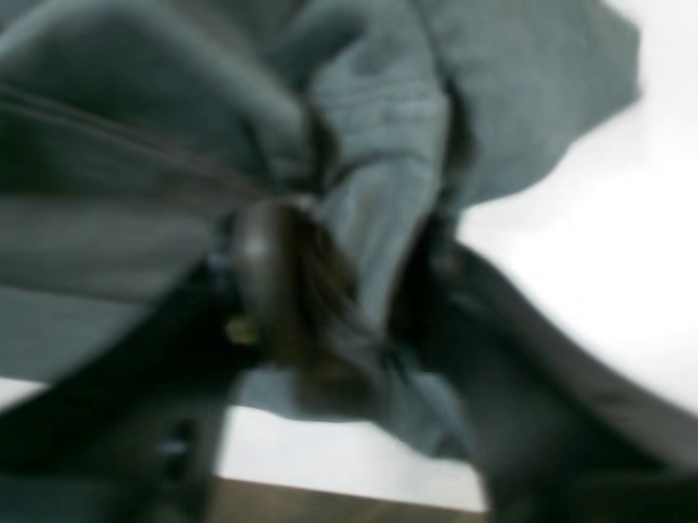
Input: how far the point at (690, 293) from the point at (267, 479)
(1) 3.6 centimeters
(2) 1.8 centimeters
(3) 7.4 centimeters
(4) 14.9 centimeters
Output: (4)
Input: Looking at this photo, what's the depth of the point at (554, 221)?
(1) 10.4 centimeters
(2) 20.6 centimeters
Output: (1)
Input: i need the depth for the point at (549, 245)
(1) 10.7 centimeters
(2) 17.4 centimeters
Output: (1)
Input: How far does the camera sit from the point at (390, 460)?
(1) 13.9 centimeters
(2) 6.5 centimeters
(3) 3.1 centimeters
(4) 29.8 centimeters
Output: (1)
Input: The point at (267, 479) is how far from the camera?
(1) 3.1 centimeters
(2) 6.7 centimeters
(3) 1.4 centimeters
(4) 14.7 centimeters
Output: (4)
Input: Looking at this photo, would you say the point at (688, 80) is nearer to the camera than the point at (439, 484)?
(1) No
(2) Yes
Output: (2)
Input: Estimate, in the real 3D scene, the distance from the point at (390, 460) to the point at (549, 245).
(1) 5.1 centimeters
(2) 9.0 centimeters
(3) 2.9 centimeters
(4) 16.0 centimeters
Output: (2)
